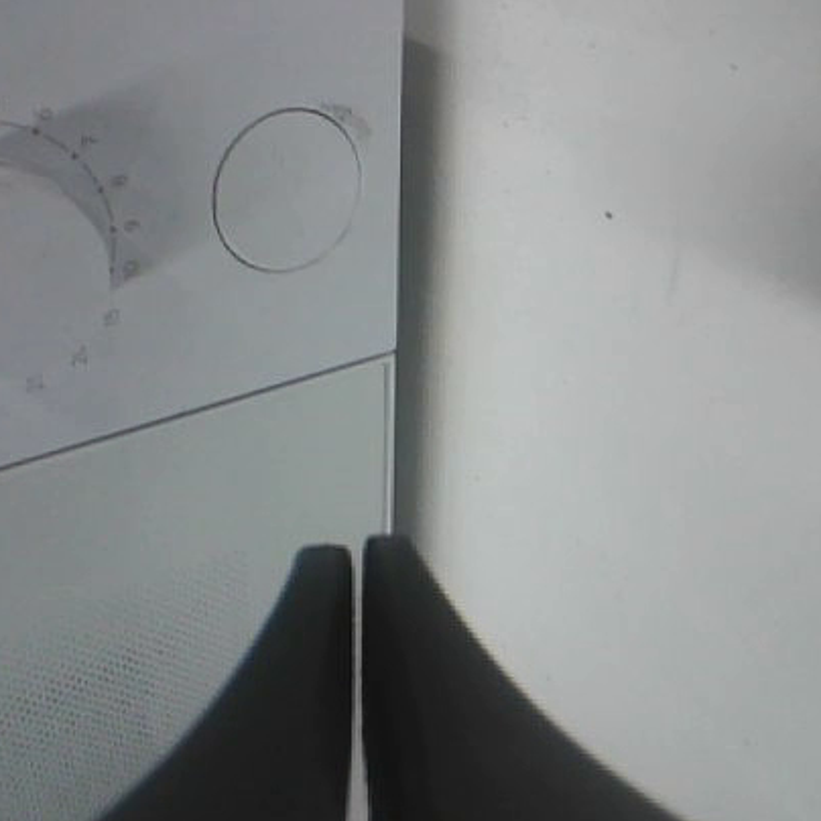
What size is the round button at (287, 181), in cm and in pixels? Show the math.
Actual span ≈ 3.4 cm
Endpoints: (287, 110), (287, 271)
Span in pixels = 271 - 110 = 161 px
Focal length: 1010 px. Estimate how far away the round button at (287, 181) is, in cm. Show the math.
Distance = focal length * actual span / span in pixels = 1010 * 3.4 / 161 = 21.3 cm
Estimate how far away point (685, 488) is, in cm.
17.7
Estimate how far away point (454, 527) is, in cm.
25.4
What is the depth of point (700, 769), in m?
0.19
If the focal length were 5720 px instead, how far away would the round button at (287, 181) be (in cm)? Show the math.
Distance = focal length * actual span / span in pixels = 5720 * 3.4 / 161 = 120.8 cm
